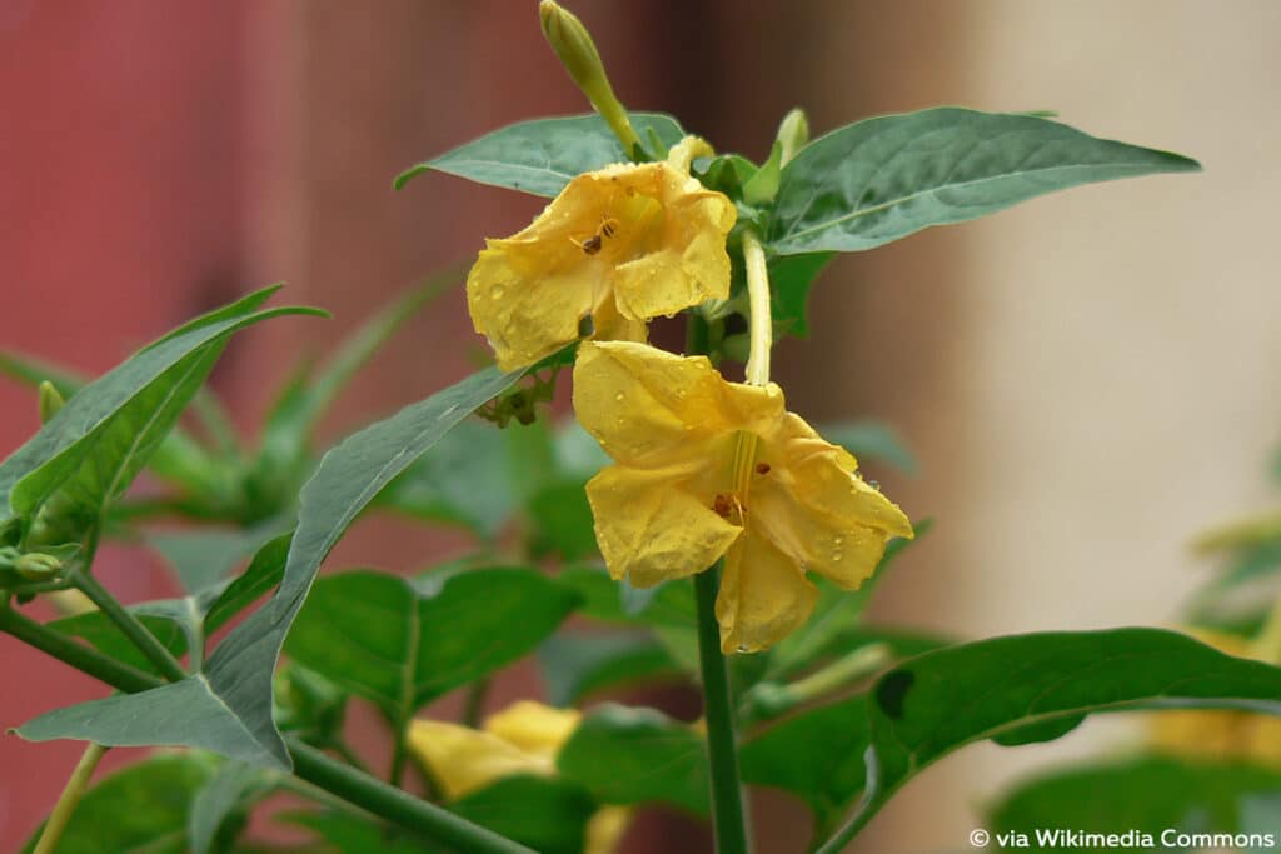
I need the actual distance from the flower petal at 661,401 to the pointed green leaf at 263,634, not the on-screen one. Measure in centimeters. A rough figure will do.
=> roughly 5 cm
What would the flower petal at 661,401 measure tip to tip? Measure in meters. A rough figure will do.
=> roughly 0.02 m
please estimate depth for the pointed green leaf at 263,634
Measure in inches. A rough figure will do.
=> roughly 9 in
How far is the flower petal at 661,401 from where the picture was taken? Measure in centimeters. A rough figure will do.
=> roughly 22 cm
